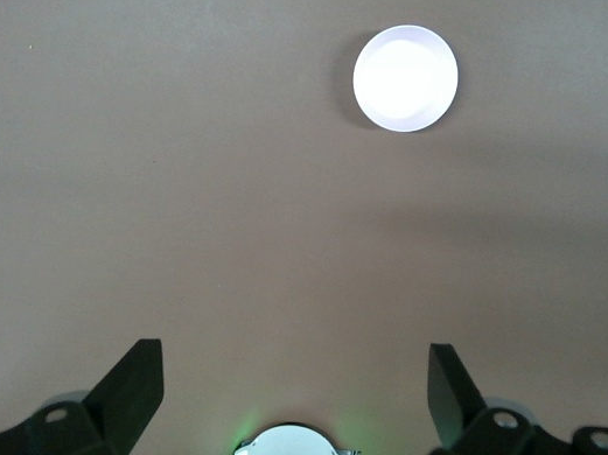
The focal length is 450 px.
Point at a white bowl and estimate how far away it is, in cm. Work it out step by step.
Position in the image: (405, 82)
Endpoints: (405, 26), (405, 131)
Span in the image = 131 - 26 = 105 px
Actual span ≈ 12.4 cm
Depth = focal length · actual span / span in the image = 450 · 12.4 / 105 = 53.1 cm
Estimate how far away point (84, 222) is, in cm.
63.1
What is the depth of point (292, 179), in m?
0.602
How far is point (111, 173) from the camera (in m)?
0.611
